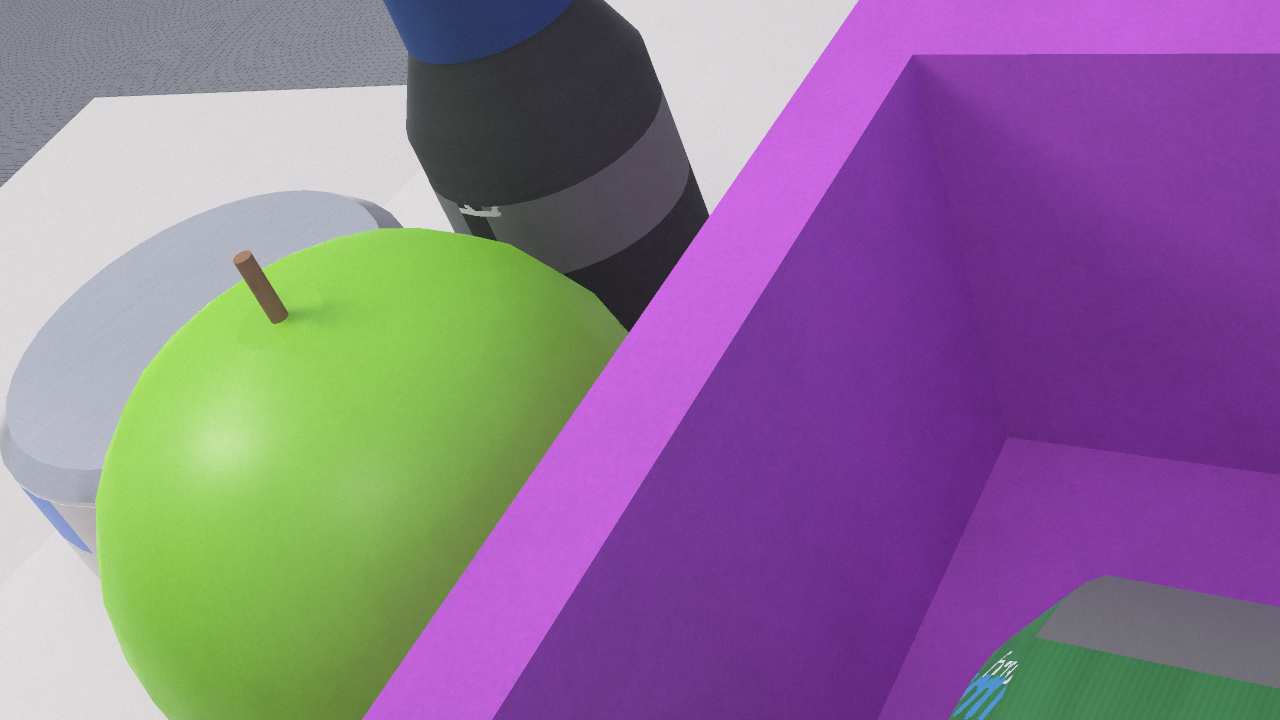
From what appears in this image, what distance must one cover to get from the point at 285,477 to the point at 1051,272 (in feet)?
0.354

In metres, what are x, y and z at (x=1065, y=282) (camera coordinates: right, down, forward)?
(0.060, -0.011, 0.217)

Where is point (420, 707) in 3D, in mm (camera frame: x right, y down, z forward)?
(-21, 33, 146)

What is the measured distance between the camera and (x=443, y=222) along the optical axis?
355mm

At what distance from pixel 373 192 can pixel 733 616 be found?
22.9cm

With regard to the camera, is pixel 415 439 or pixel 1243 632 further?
pixel 415 439

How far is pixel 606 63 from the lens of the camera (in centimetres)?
24.5

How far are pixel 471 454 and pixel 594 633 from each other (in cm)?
3.9

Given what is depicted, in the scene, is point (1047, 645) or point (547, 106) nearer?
point (1047, 645)

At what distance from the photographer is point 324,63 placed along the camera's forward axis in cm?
198.3

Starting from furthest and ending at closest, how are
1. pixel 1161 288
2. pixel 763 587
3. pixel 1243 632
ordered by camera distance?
pixel 1161 288, pixel 763 587, pixel 1243 632

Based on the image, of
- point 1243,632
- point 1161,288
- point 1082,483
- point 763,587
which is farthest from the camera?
point 1082,483

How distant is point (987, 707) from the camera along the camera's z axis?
126 millimetres

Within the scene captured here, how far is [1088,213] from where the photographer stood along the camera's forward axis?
0.676 ft

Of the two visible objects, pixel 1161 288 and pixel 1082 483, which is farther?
pixel 1082 483

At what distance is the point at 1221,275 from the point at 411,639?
0.114 m

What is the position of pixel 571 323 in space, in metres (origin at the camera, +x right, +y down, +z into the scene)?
(-0.009, -0.005, 0.204)

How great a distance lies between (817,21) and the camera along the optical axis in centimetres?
36.7

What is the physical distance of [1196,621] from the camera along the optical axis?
13.0cm

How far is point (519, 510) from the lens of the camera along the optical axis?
0.529ft

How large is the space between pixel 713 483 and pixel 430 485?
0.036 metres

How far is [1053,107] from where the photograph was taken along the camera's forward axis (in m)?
0.197
